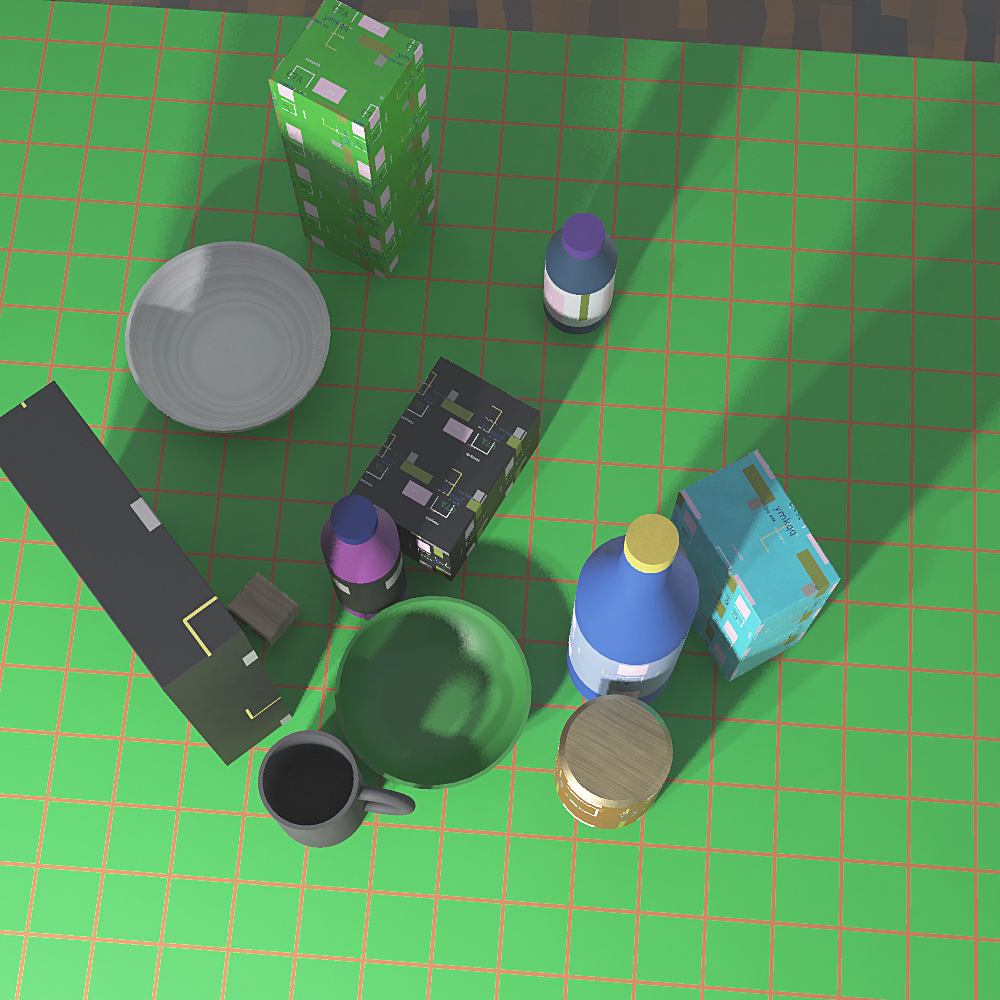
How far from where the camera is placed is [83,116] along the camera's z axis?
1.452m

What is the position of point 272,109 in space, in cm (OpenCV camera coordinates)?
(-18.0, -30.9, 145.3)

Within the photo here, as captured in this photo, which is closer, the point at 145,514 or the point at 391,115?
the point at 145,514

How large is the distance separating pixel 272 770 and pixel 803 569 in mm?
379

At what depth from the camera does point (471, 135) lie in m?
1.446

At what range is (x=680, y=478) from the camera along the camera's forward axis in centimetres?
135.9

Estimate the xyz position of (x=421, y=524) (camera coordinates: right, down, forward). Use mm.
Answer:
(-54, 17, 1273)

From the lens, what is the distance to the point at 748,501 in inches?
46.05

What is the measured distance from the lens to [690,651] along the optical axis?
1318 millimetres

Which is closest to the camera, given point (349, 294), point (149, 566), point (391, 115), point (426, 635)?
point (149, 566)

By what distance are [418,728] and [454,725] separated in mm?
26

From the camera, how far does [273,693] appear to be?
1.214 meters

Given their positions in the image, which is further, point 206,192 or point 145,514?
point 206,192

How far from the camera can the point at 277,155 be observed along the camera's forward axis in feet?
4.727

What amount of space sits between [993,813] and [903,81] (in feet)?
1.905

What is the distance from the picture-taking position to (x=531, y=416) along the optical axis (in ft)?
4.257

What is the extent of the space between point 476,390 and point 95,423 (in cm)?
29.5
